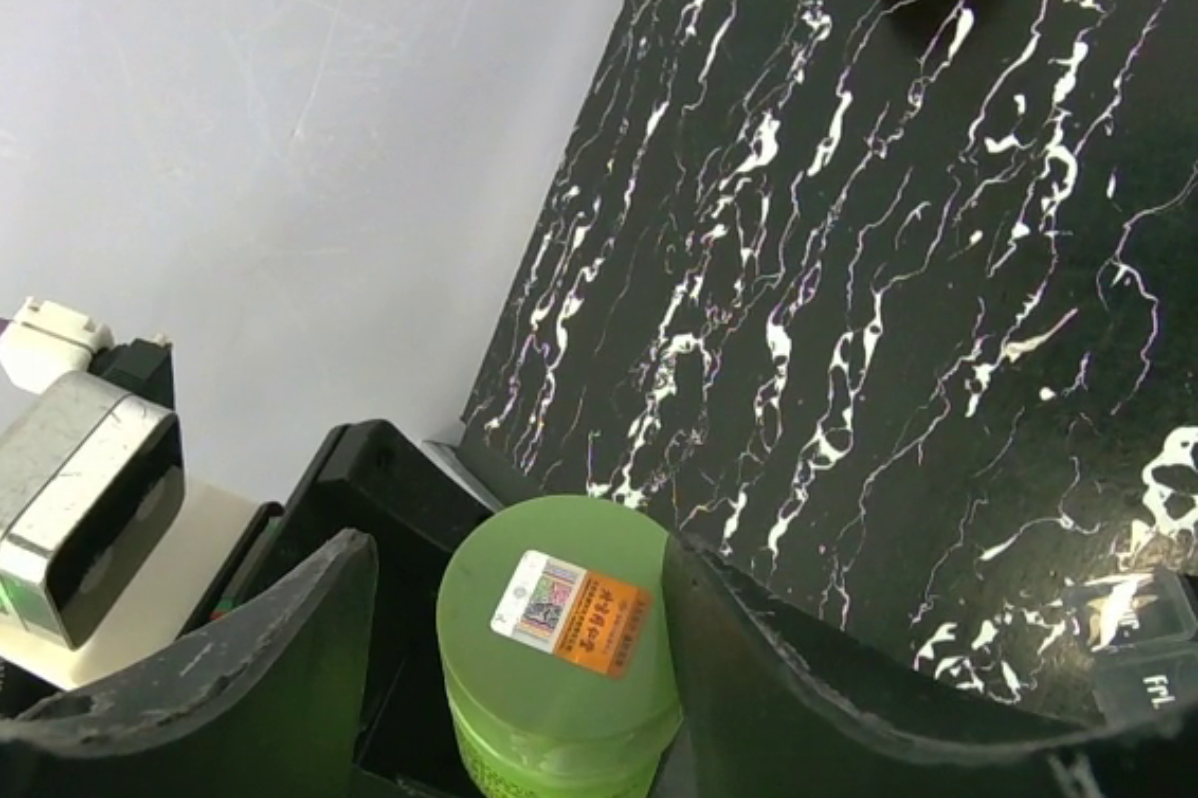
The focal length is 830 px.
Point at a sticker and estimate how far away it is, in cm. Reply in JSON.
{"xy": [570, 612], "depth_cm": 15.0}
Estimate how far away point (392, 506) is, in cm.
20.4
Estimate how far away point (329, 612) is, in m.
0.115
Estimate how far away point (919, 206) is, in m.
0.436
